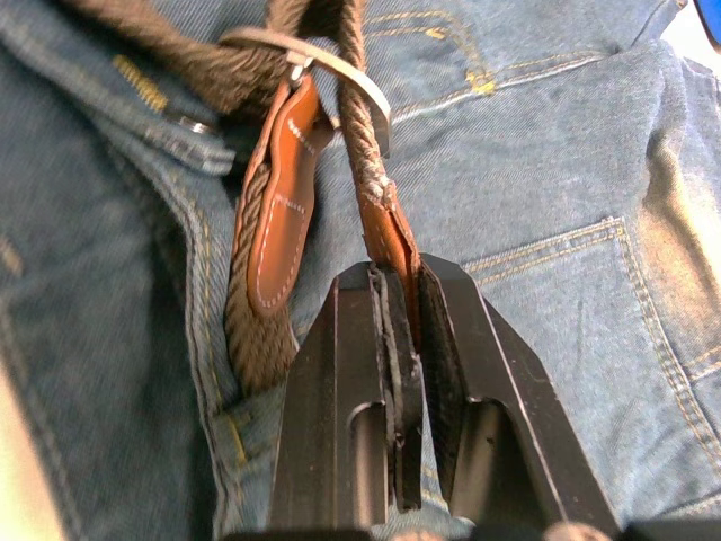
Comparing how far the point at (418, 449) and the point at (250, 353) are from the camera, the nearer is the point at (418, 449).
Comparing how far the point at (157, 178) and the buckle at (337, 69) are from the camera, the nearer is the buckle at (337, 69).
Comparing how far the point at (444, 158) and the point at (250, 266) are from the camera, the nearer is the point at (250, 266).
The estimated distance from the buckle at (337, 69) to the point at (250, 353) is 6.8 centimetres.
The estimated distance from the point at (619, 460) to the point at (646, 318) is 7.5 centimetres.
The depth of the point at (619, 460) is 21.9 centimetres.
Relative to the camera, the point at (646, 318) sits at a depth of 23.7 centimetres.
